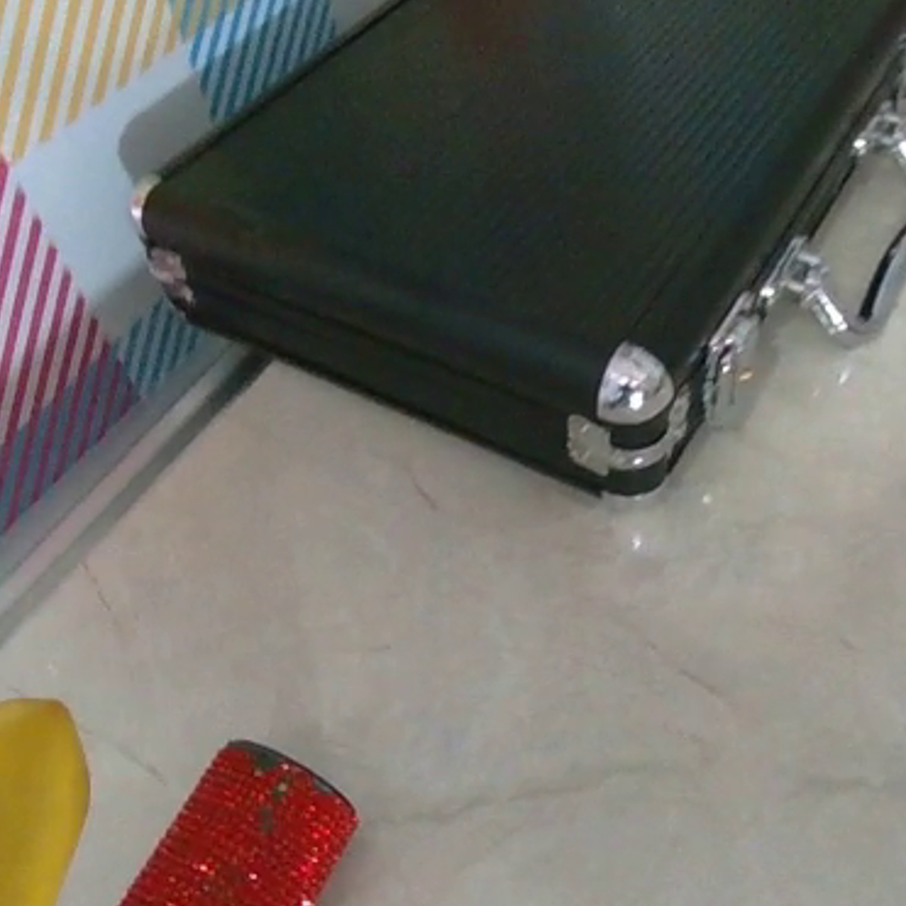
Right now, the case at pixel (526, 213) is 23 cm from the gripper tips.
